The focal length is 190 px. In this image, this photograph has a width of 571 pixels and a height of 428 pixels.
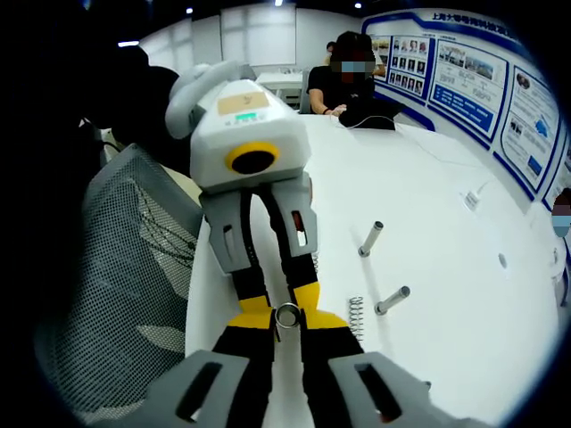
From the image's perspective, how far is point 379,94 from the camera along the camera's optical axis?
2.680m

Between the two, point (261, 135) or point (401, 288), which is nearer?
point (261, 135)

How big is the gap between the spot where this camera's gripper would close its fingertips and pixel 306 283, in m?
0.019

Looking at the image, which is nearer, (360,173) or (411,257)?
(411,257)

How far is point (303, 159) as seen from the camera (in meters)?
0.112

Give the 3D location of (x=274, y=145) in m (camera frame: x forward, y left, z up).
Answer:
(0.085, 0.007, 0.036)

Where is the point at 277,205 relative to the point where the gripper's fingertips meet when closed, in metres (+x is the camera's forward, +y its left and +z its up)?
(0.013, 0.012, 0.073)

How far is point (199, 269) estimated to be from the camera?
0.720 feet

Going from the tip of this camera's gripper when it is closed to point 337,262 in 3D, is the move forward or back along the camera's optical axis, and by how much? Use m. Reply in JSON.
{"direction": "forward", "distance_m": 0.101}

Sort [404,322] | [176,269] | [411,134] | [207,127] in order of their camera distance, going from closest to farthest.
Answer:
[207,127] → [404,322] → [176,269] → [411,134]

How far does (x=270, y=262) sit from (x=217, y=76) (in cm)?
20.1

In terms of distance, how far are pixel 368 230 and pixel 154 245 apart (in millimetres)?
299

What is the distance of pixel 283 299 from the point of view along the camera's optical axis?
197 millimetres

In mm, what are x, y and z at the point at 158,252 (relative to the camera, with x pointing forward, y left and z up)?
(204, 172, -42)

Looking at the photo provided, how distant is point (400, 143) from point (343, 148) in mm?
237

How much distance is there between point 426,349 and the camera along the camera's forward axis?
138 mm

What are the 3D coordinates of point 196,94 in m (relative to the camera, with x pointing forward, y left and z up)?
(0.075, 0.049, 0.067)

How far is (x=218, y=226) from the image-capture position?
5.04 inches

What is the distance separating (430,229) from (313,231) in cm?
25.8

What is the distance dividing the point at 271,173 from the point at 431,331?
0.254 meters

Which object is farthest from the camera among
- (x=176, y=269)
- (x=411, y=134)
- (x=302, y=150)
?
(x=411, y=134)

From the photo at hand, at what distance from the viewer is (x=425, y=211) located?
287 millimetres

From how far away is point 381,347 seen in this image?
0.152 meters

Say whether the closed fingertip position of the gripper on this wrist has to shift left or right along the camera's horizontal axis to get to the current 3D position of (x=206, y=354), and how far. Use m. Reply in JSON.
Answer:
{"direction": "left", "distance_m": 0.033}

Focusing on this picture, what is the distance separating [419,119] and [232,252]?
120.43 inches

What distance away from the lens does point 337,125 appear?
0.550m

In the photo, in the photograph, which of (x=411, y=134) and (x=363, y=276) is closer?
(x=363, y=276)
